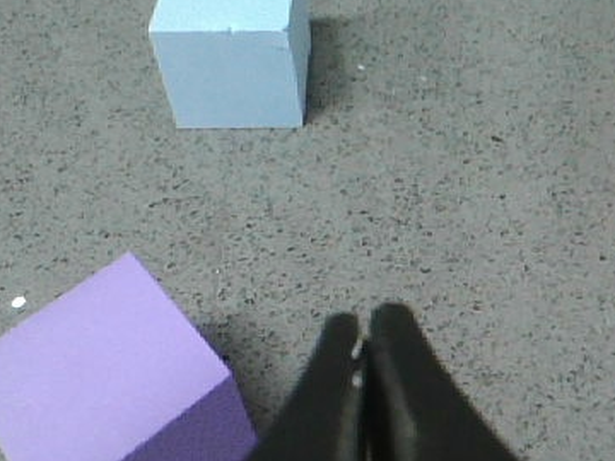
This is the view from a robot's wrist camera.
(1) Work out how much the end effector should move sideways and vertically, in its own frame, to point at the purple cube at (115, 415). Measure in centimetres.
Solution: 7.4 cm left / 8.6 cm down
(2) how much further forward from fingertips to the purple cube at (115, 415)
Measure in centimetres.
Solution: 10.0 cm
